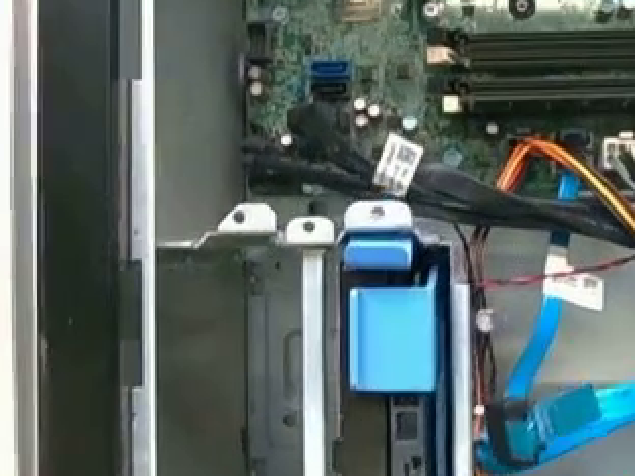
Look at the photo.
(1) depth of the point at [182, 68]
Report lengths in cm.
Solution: Roughly 28.7cm
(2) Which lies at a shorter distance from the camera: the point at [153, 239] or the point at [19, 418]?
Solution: The point at [153, 239]
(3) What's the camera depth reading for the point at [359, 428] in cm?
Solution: Roughly 21.2cm
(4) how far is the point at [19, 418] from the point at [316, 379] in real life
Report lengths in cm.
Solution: Roughly 24.0cm
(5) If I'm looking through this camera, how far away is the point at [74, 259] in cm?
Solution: Roughly 20.5cm
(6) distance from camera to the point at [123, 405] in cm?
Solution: Roughly 20.7cm
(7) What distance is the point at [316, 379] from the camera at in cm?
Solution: Roughly 21.3cm
